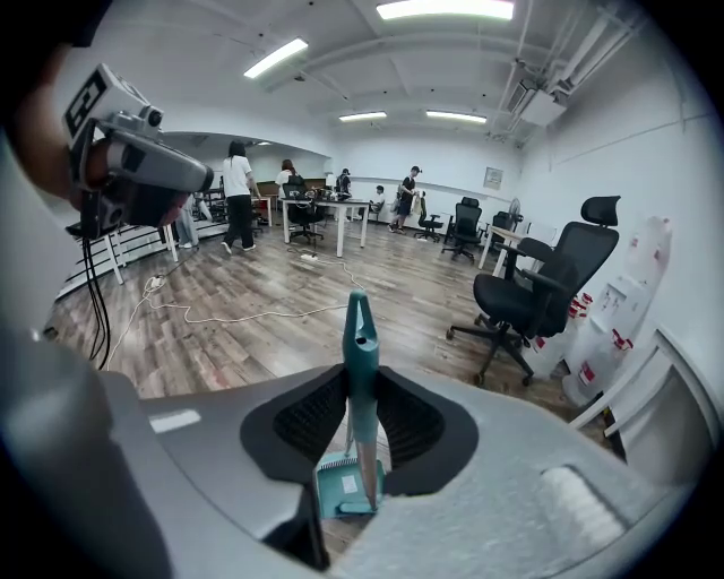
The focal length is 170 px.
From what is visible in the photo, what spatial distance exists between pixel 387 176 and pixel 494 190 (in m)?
3.03

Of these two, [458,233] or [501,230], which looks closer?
[501,230]

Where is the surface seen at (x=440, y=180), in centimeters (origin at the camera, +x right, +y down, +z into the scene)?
(215.9, -288.0, 397.6)

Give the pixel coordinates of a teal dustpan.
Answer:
(341, 490)

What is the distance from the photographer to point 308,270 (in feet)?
6.16

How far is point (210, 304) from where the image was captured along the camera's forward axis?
3.792 ft

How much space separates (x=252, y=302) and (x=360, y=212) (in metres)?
4.79

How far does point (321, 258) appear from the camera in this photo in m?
2.24

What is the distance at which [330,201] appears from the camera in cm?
205.0

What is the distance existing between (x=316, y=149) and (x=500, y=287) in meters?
5.78

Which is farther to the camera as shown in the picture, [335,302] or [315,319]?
[335,302]

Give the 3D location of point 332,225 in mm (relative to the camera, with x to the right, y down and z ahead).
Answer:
(-784, -1612, 4380)

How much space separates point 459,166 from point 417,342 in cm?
485.2

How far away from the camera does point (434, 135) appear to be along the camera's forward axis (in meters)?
3.46

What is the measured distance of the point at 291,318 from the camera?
116.9 centimetres

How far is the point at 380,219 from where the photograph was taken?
5.31 metres

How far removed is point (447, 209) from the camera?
426.0cm

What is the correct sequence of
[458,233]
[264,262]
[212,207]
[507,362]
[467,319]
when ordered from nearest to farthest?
[507,362] → [467,319] → [264,262] → [458,233] → [212,207]
